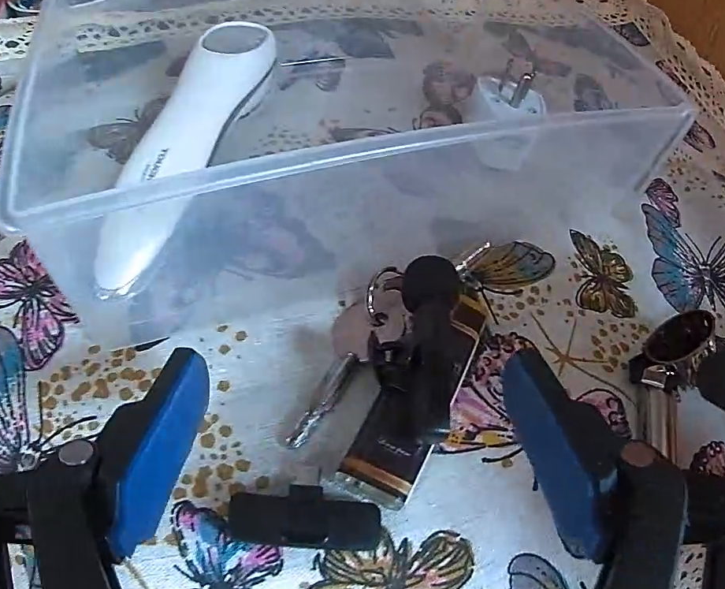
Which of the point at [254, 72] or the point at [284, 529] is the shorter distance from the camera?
point at [284, 529]
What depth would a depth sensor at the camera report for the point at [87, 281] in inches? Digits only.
4.4
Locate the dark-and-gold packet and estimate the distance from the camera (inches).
[411, 415], 5.7 in
